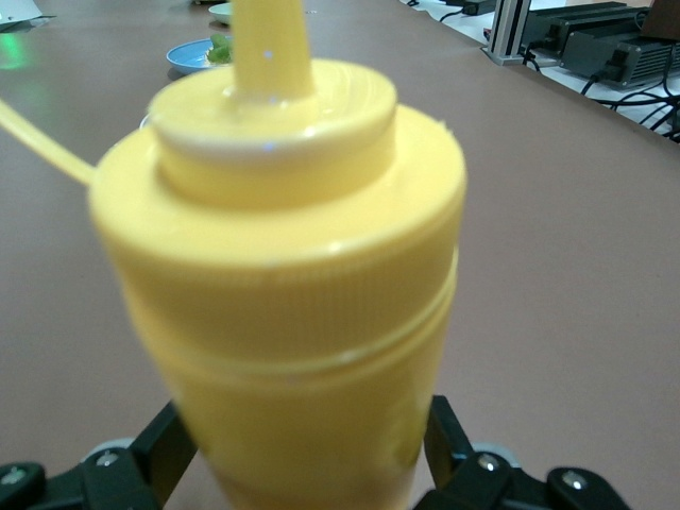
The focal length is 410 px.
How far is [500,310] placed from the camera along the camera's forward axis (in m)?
0.26

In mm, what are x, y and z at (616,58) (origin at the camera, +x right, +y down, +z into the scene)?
(395, -285, 587)

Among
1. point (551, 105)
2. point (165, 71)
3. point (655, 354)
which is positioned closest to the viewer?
point (655, 354)

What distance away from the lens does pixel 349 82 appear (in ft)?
0.59

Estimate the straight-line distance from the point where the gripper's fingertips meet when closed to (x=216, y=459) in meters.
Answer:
0.05

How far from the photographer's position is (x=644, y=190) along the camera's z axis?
0.37 metres

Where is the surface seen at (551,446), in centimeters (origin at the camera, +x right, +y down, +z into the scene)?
(9.8, 8.9, 19.1)

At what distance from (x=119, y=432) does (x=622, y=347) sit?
0.27 meters

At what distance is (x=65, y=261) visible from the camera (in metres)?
0.30

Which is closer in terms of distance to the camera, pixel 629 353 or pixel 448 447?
pixel 448 447

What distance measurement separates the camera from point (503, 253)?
30.0 cm

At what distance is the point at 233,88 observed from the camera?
0.354 feet

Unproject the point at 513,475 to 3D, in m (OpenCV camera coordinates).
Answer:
(0.043, 0.055, 0.102)

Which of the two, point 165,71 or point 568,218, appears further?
point 165,71

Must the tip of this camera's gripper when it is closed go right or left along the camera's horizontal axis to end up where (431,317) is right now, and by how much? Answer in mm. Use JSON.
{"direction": "right", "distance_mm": 40}

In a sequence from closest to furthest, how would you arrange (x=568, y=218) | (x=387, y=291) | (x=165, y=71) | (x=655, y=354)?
1. (x=387, y=291)
2. (x=655, y=354)
3. (x=568, y=218)
4. (x=165, y=71)

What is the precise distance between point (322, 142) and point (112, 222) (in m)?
0.05

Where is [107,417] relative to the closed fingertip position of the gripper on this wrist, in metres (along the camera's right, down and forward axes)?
(-0.108, 0.021, 0.042)

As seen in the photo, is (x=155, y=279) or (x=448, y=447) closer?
(x=155, y=279)

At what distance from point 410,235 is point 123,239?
0.07 m

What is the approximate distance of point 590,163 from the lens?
40.8 centimetres

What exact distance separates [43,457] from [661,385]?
1.019ft

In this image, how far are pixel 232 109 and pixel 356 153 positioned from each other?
33 mm

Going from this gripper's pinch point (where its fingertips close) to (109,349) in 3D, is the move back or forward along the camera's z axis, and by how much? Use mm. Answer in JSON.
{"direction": "forward", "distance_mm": 75}

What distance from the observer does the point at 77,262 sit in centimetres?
29.8

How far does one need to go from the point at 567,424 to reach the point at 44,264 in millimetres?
352

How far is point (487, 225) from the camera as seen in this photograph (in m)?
0.33
